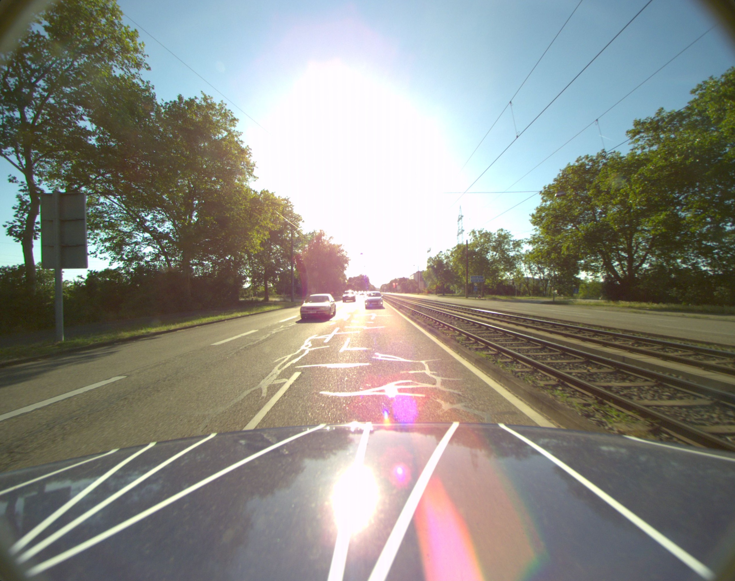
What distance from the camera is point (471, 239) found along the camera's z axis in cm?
5428

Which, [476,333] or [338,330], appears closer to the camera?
[476,333]

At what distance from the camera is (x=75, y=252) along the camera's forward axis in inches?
317

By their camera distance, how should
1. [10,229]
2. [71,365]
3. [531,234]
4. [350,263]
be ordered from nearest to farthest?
1. [71,365]
2. [10,229]
3. [531,234]
4. [350,263]

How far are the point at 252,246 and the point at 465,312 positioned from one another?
56.9 feet

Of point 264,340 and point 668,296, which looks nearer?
point 264,340

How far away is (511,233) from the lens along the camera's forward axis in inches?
2084

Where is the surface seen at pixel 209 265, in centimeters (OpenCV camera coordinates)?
(-1828, -317, 2965)

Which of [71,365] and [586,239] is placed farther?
[586,239]

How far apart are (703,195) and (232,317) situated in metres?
31.8

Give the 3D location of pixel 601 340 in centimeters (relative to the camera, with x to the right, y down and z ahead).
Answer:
(762, 153, 845)

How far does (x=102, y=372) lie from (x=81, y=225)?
17.6ft

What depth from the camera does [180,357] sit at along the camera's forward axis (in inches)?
277

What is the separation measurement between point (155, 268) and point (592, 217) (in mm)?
48386

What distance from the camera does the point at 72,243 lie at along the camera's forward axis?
8.07 meters

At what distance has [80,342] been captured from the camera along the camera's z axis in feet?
30.0

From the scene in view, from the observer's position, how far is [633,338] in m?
8.33

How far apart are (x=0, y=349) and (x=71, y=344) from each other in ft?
6.35

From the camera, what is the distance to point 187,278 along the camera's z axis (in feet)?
75.2

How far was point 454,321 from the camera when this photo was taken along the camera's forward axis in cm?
1397

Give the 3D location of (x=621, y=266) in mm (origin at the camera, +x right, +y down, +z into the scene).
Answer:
(27806, -2919, 28363)

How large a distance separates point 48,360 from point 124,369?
2.77 meters

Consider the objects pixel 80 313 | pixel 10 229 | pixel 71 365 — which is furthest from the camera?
pixel 80 313
